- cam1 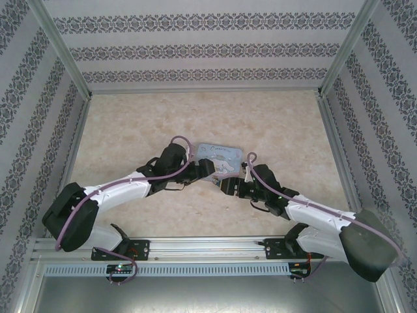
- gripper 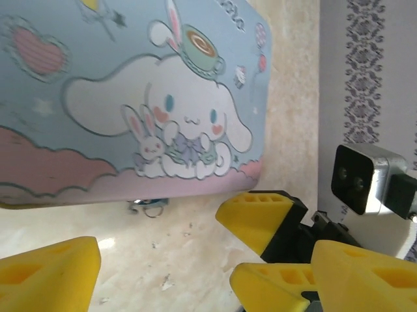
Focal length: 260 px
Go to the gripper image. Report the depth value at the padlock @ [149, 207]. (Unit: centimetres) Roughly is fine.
21 centimetres.
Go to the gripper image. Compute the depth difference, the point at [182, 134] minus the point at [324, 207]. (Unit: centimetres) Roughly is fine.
-52 centimetres.
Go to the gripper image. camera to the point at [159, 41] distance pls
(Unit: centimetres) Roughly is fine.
12 centimetres.
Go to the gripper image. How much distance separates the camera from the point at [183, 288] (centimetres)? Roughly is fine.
25 centimetres.
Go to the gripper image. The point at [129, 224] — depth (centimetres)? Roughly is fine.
20 centimetres.
